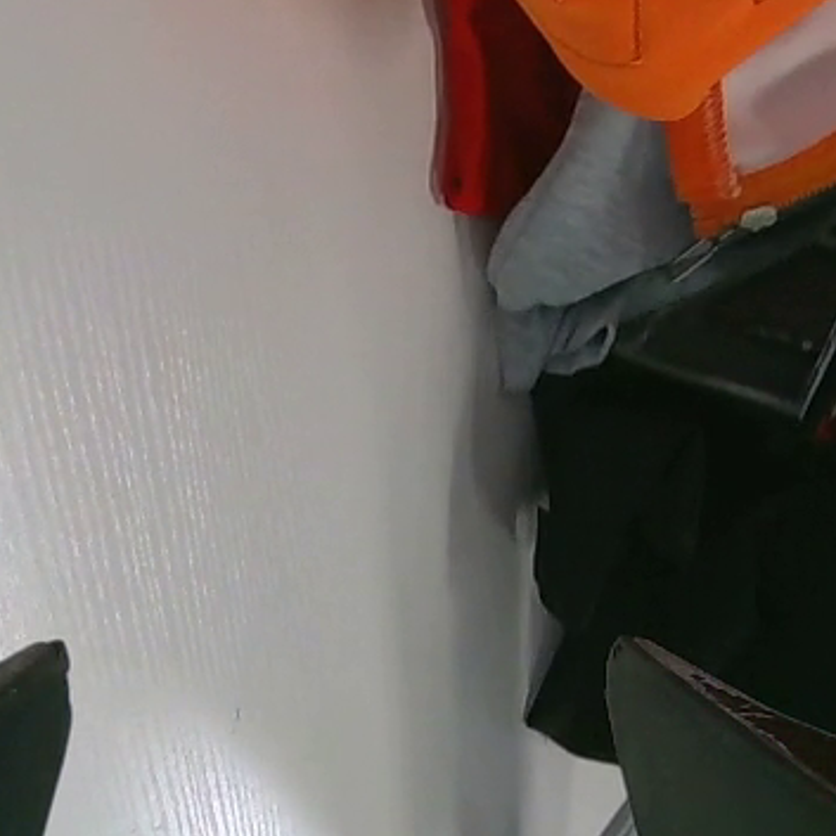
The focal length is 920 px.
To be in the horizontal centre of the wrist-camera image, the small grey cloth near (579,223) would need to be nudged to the left.
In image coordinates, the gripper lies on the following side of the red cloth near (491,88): left.
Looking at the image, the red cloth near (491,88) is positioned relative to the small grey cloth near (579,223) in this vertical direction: up.
